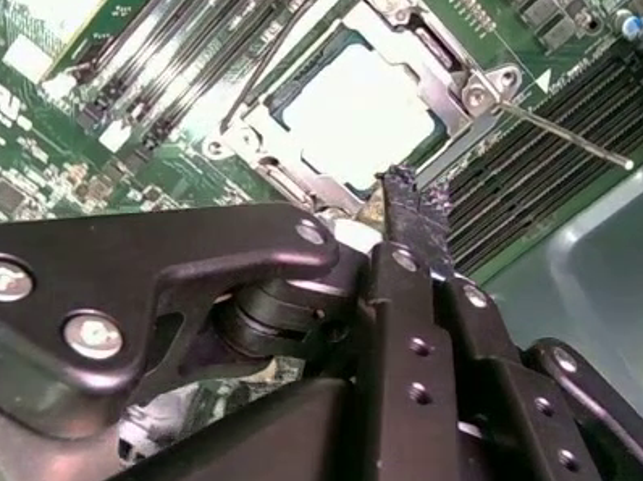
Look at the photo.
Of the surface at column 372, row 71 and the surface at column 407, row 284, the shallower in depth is the surface at column 407, row 284.
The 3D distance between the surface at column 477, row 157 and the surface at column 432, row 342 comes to 15.8 cm.
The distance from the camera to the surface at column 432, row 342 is 9.4 cm.
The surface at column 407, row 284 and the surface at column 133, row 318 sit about 5.0 cm from each other.
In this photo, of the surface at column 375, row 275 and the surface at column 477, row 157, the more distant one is the surface at column 477, row 157.
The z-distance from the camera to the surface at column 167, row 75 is 22.5 cm.
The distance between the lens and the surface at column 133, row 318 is 7.6 cm.
